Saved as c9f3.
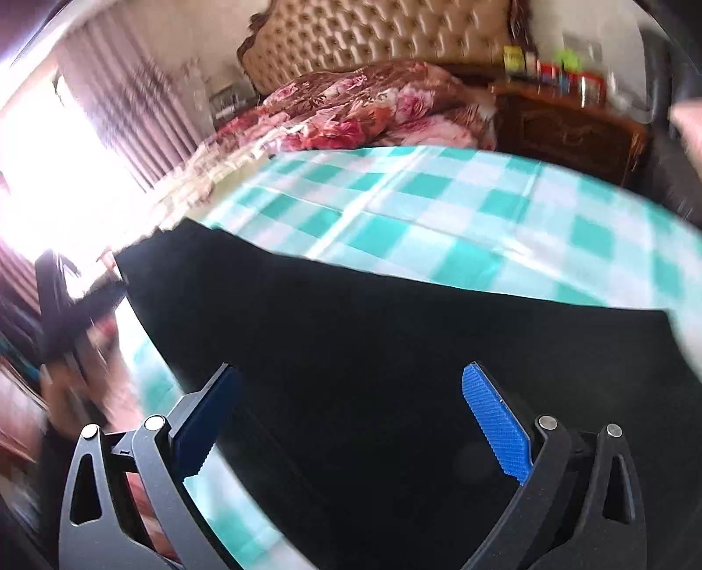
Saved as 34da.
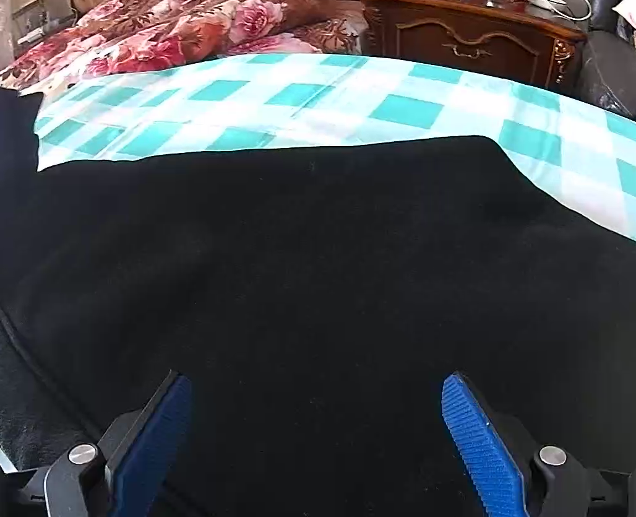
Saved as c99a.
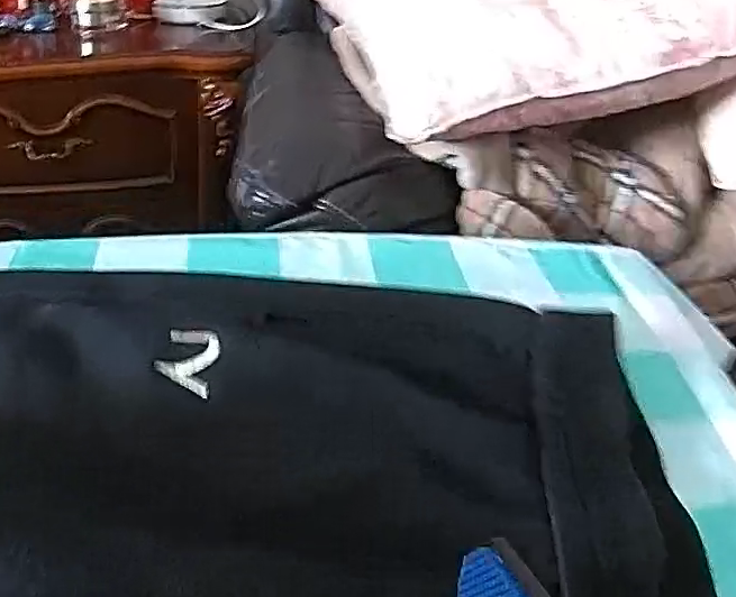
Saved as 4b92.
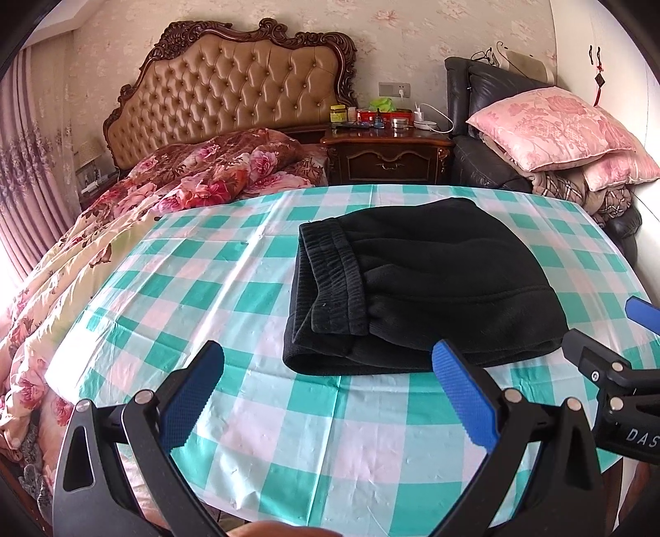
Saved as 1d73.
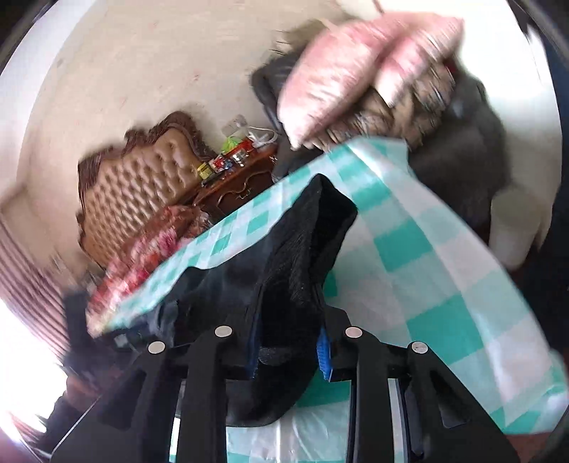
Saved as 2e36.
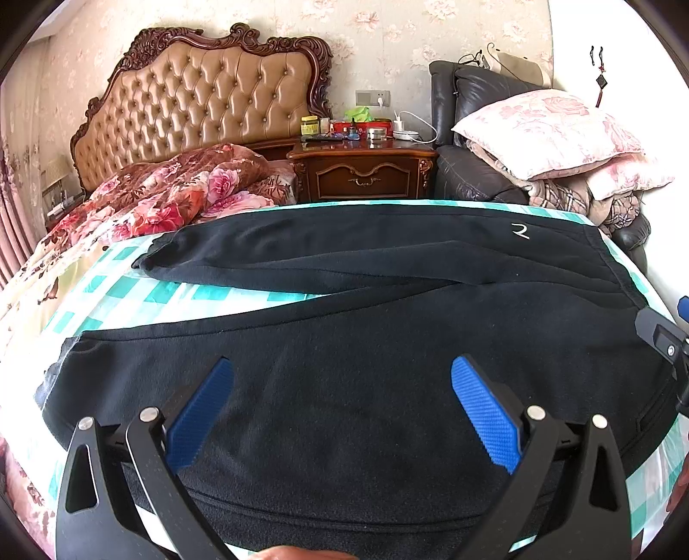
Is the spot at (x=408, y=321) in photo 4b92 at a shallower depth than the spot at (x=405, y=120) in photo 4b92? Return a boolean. True
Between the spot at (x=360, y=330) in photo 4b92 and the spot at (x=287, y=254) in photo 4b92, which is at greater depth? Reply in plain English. The spot at (x=287, y=254) in photo 4b92.
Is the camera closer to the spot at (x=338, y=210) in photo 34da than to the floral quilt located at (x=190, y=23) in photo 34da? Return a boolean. True
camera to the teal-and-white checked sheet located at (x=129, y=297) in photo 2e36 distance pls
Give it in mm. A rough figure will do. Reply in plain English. 330 millimeters from the camera.
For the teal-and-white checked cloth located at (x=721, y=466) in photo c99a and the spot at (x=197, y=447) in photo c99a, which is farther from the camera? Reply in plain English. That's the teal-and-white checked cloth located at (x=721, y=466) in photo c99a.
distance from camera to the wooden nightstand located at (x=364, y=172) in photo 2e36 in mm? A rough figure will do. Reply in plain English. Its depth is about 962 millimeters.
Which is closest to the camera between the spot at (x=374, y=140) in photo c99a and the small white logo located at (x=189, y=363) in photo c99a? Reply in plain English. I'd say the small white logo located at (x=189, y=363) in photo c99a.
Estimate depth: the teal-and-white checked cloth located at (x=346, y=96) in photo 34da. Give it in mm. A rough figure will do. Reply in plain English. Depth: 354 millimeters.
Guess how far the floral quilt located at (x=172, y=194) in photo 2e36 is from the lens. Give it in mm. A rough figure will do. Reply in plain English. 721 millimeters.
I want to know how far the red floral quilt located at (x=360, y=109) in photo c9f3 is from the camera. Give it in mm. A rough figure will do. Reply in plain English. Close to 682 millimeters.
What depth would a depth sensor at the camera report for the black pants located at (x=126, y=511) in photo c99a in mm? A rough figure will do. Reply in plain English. Roughly 230 millimeters.
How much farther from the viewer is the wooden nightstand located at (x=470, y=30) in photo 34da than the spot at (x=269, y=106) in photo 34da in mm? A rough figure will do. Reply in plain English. Around 402 millimeters, I think.
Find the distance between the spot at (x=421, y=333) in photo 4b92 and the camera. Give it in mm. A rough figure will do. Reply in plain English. 189 millimeters.
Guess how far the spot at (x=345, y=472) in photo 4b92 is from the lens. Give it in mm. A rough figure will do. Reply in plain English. The spot at (x=345, y=472) in photo 4b92 sits about 168 millimeters away.
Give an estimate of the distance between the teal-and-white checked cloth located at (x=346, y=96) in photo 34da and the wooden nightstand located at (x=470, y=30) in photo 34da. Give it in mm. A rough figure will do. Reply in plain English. The distance is about 668 millimeters.
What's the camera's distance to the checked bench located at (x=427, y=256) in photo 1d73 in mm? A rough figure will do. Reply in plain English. 186 millimeters from the camera.
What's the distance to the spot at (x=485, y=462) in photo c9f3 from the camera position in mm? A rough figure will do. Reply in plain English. Looks like 133 millimeters.
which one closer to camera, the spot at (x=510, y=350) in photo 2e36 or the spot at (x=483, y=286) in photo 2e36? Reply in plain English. Looks like the spot at (x=510, y=350) in photo 2e36.
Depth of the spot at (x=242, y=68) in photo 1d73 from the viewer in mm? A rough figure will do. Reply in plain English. 1092 millimeters.
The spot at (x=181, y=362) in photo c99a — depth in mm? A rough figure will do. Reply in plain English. That's 303 millimeters.
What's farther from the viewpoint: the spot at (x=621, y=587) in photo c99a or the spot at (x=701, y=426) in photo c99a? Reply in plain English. The spot at (x=701, y=426) in photo c99a.
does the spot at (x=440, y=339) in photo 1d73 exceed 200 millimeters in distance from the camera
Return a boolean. False
